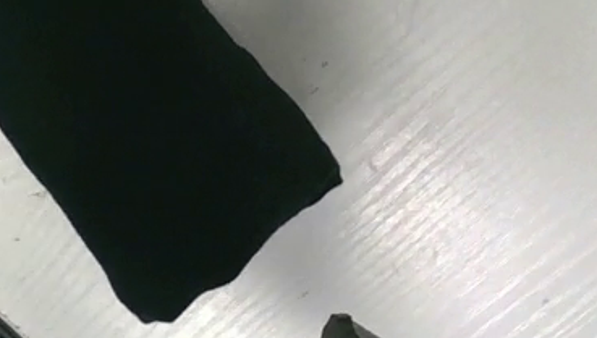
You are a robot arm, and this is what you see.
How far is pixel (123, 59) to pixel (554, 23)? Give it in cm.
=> 11.2
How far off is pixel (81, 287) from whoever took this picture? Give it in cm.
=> 20.2
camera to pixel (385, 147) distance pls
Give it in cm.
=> 20.0
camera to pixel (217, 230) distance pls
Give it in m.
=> 0.142
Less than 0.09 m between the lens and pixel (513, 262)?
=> No
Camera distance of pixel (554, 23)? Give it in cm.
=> 19.6
